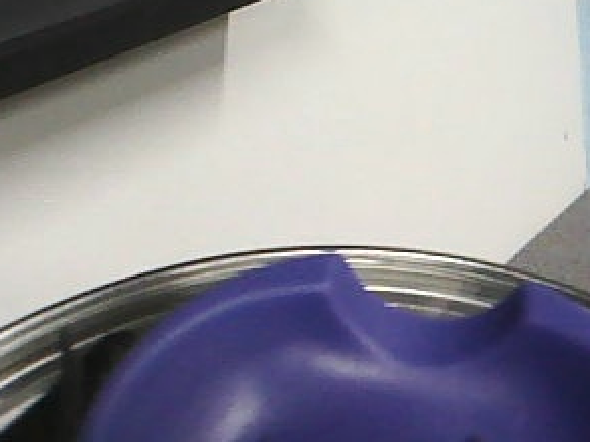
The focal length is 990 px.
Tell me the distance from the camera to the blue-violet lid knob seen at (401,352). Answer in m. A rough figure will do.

0.11

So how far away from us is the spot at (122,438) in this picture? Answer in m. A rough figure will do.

0.10

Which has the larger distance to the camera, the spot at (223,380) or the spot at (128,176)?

spot at (128,176)

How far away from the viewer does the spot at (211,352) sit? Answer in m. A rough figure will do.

0.11

